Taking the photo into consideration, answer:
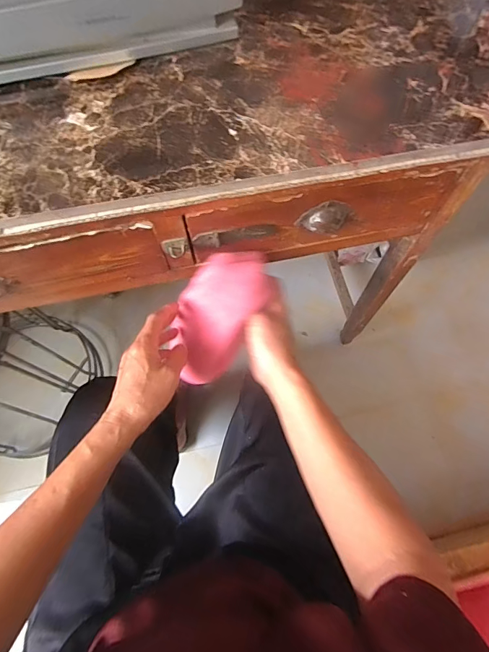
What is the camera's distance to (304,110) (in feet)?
1.131

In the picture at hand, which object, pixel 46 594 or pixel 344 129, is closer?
pixel 344 129

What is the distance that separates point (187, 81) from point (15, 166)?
166 mm

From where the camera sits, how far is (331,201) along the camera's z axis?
44.5 centimetres

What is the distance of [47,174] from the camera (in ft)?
1.069

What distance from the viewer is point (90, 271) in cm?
47.8

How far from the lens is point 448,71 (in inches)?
14.06

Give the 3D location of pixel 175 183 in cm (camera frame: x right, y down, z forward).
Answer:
(-5.5, -11.6, 32.2)

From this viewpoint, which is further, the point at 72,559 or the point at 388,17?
the point at 72,559

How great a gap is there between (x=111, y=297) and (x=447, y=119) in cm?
103.5

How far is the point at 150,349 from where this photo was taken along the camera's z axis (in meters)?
0.446

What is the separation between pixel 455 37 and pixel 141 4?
0.300 meters

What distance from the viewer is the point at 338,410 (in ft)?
3.703

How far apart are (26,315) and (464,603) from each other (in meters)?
1.081

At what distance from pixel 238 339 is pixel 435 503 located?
810 mm

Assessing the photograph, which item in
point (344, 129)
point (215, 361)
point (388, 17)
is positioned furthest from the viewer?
point (215, 361)

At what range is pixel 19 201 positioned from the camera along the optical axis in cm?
31.8

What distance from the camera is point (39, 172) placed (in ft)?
1.071

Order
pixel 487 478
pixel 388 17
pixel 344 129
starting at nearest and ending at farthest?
1. pixel 344 129
2. pixel 388 17
3. pixel 487 478

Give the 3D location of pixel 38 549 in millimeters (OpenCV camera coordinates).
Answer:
(-167, 182, 354)

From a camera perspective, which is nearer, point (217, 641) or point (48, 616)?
point (217, 641)

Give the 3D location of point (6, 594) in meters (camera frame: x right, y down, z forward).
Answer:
(-0.181, 0.203, 0.334)

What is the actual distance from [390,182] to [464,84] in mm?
112
